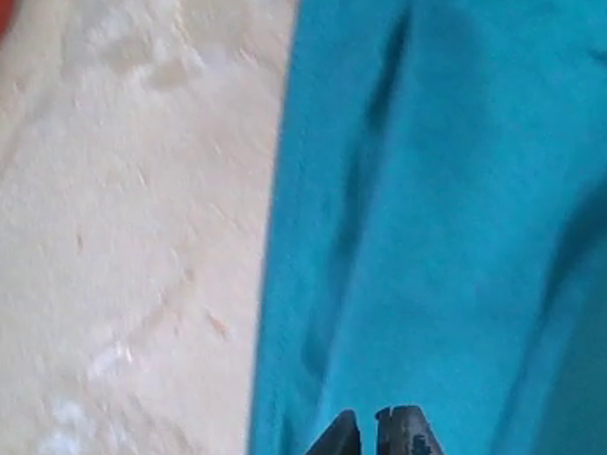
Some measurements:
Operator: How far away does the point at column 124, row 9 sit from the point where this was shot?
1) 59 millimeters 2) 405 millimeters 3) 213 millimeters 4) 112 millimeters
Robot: 3
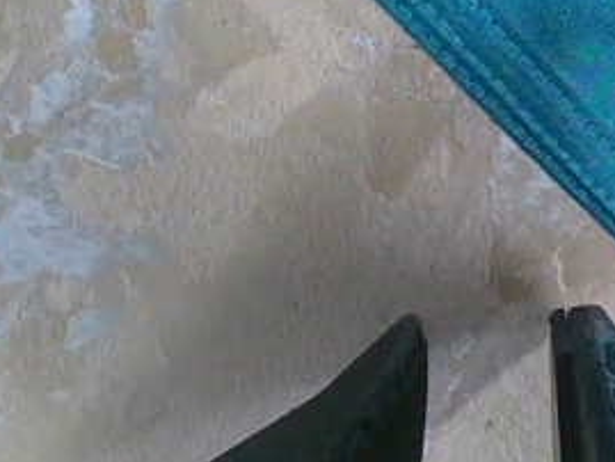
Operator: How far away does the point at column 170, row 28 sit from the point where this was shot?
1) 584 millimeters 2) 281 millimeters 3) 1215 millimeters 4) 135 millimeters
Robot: 4
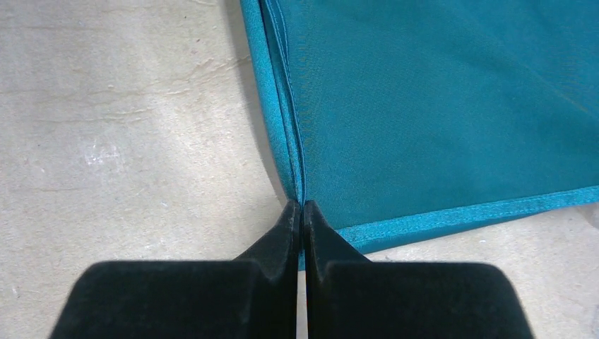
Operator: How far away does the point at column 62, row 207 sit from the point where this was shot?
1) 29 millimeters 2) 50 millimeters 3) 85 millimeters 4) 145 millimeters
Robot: 4
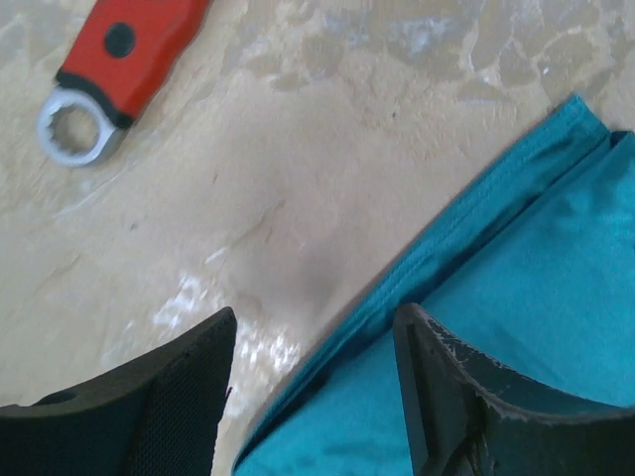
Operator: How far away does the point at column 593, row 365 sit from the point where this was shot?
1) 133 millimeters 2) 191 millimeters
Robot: 2
